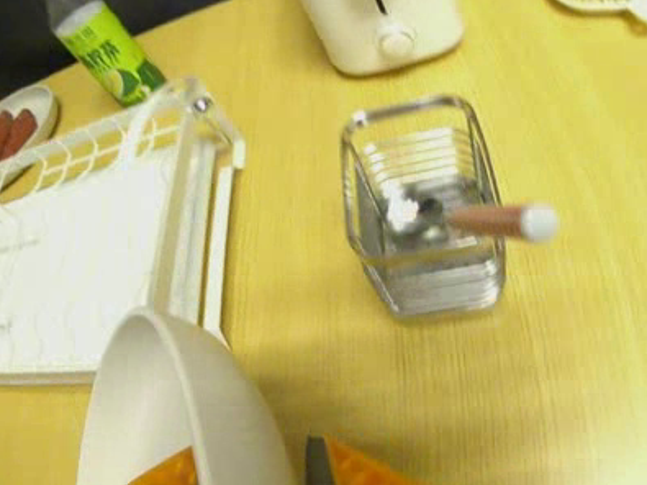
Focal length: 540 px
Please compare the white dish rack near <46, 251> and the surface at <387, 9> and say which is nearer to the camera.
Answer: surface at <387, 9>
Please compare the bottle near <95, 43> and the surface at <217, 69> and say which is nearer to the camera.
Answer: bottle near <95, 43>
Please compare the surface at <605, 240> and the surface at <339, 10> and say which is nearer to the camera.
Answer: surface at <605, 240>
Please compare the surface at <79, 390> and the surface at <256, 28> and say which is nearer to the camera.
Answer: surface at <79, 390>
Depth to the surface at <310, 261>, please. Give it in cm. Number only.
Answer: 38.6
